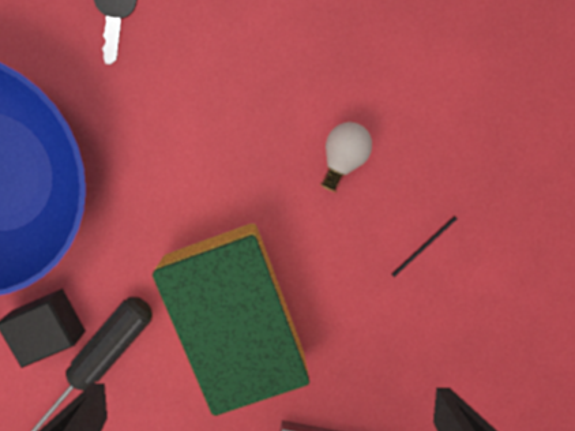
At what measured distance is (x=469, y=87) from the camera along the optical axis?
0.35 m

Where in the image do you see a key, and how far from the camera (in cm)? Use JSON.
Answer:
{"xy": [113, 7], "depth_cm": 32.9}

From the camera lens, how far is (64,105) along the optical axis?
0.34m

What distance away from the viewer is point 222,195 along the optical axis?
0.35 metres

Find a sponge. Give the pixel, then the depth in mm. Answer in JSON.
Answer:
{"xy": [232, 319], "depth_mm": 326}

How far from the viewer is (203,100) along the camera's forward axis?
1.127 ft

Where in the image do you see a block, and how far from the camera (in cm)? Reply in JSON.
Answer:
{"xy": [41, 328], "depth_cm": 33.4}

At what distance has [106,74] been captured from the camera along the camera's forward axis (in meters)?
0.34

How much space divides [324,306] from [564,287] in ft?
0.51

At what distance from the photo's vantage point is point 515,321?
0.38m

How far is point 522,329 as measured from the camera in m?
0.38

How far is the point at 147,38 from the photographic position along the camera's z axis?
336mm

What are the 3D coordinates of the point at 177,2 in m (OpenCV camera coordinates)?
(-0.063, -0.121, 0.333)

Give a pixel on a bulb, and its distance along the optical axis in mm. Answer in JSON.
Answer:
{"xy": [345, 152], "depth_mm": 327}

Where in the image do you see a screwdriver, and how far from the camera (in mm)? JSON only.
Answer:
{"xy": [104, 349], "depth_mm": 346}

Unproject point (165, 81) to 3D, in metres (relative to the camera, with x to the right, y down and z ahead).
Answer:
(-0.072, -0.079, 0.340)

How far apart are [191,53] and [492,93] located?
0.18m
